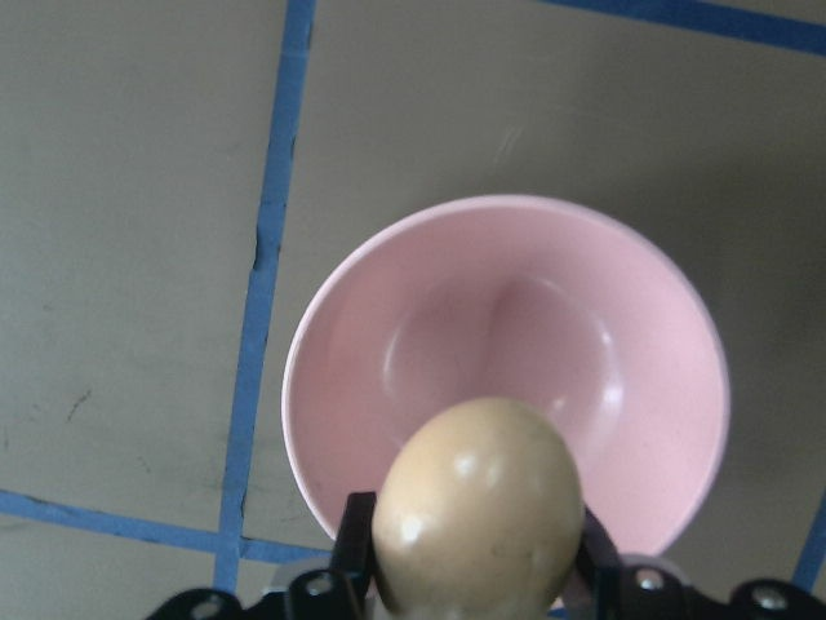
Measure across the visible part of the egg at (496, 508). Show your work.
Physical size ≈ 4.4 cm
Edges: (376, 508), (582, 508)
Size in the image = 582 - 376 = 206 px
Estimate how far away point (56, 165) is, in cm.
21.6
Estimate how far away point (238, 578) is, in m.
0.244
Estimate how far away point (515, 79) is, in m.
0.203
